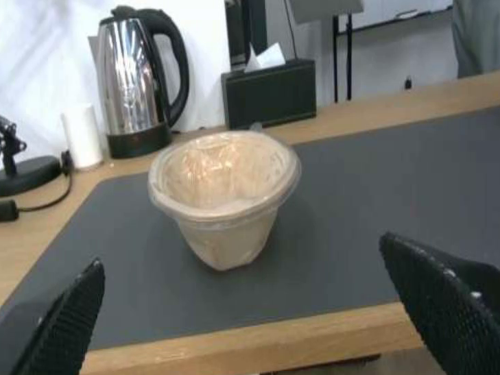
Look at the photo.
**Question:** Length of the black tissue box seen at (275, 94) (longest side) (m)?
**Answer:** 0.203 meters

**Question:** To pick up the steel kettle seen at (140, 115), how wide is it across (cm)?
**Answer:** 19.9 centimeters

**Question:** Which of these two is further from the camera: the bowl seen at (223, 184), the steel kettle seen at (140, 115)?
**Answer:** The steel kettle

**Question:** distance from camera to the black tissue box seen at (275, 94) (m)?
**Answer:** 0.724 meters

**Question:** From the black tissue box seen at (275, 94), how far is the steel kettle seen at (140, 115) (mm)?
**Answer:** 295 millimeters

